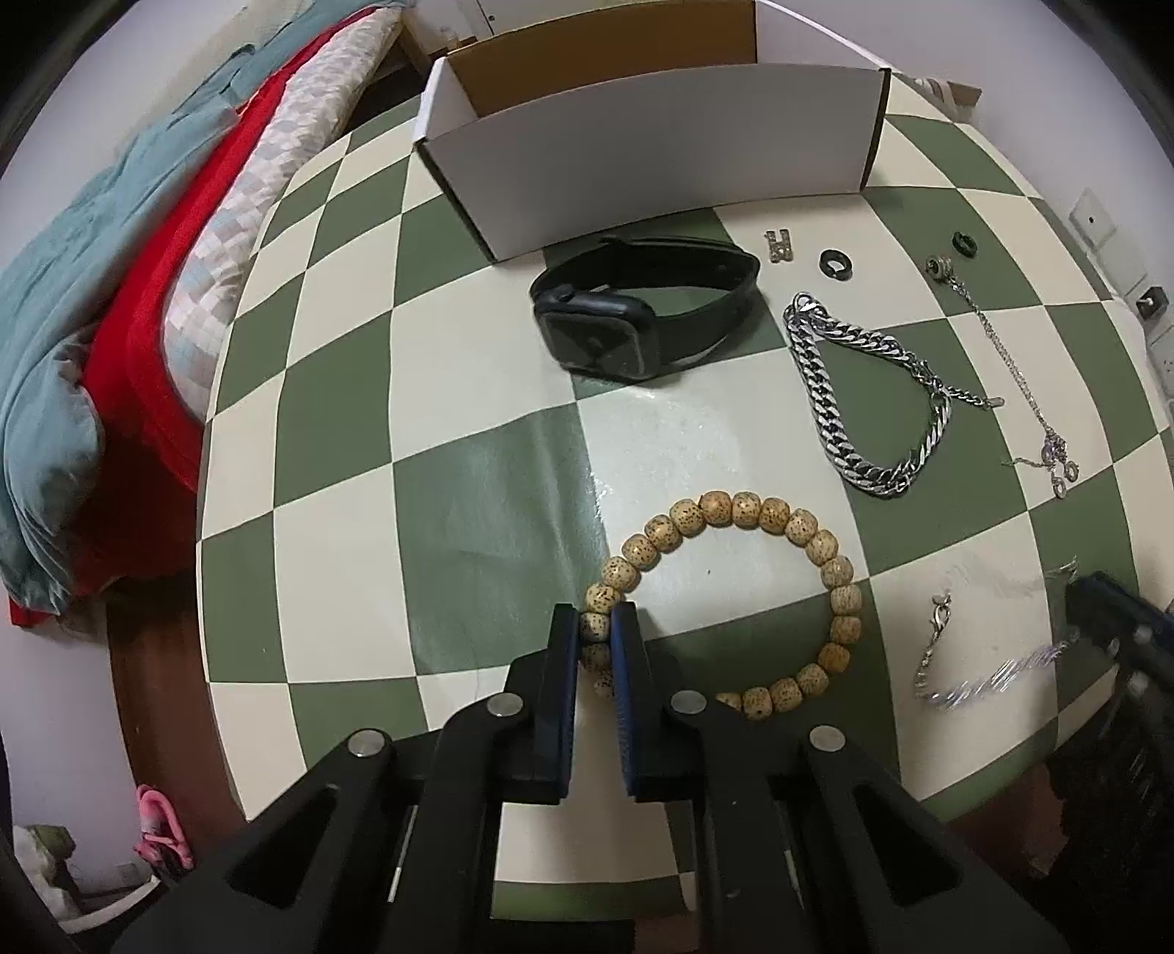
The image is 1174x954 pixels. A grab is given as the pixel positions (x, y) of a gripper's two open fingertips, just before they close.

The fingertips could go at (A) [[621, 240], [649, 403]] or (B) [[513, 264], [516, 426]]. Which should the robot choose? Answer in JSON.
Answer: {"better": "A", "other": "slips"}

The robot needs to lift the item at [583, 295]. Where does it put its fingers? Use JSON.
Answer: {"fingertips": [[558, 390], [732, 243]]}

